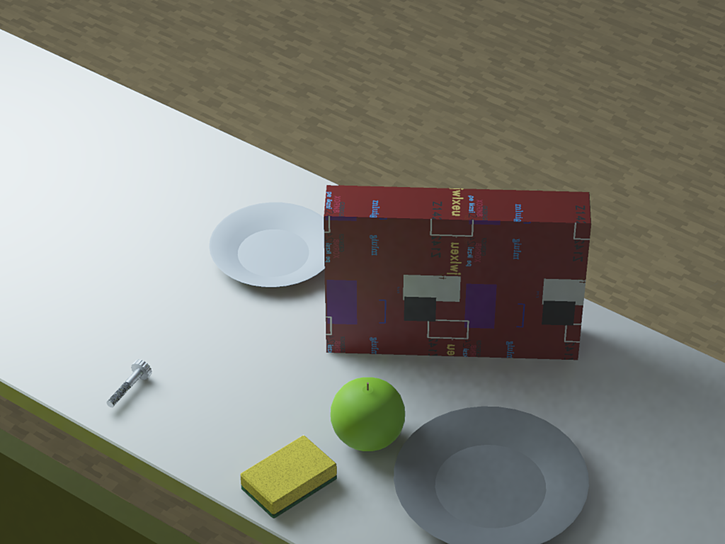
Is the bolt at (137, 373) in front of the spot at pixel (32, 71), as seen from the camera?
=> Yes.
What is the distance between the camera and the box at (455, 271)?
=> The box at (455, 271) sits about 2.24m away.
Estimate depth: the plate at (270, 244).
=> Approximately 2.47m.
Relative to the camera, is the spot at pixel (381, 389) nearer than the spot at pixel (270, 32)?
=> Yes.
